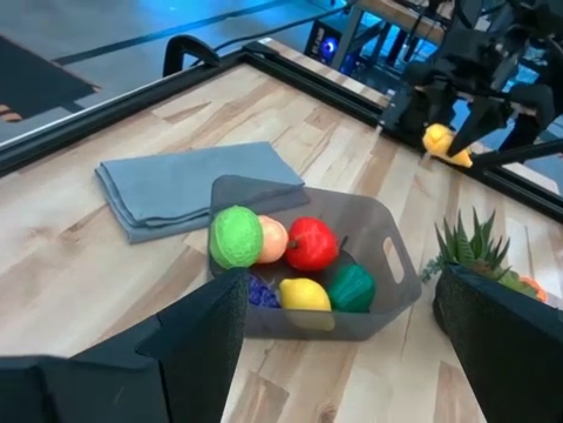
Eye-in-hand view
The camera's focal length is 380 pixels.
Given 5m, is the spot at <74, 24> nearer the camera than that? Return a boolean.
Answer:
true
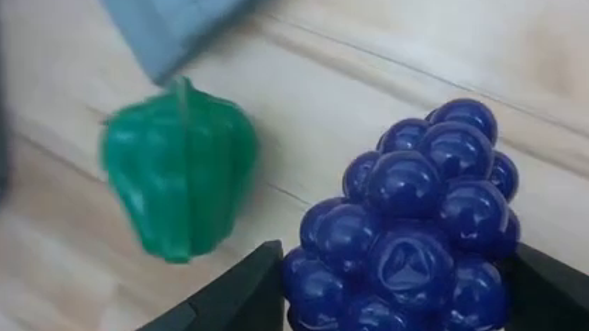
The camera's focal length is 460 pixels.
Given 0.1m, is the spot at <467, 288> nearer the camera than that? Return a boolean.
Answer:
true
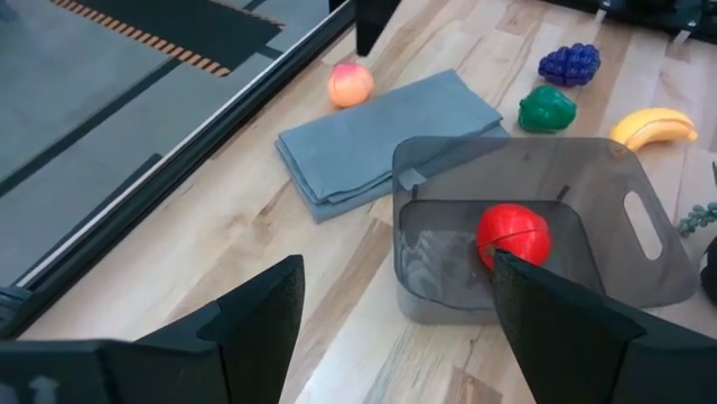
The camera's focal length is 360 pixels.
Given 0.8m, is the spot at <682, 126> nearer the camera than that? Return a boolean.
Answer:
true
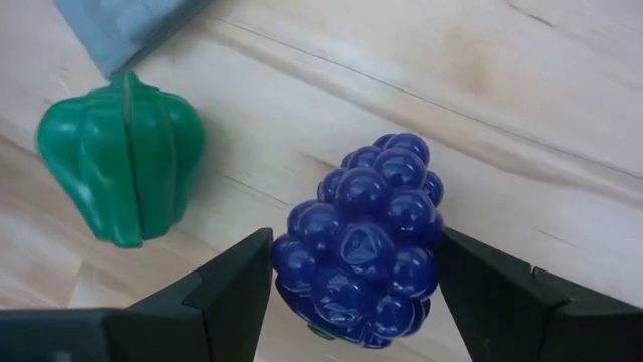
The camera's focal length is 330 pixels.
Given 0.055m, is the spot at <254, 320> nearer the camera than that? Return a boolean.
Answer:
false
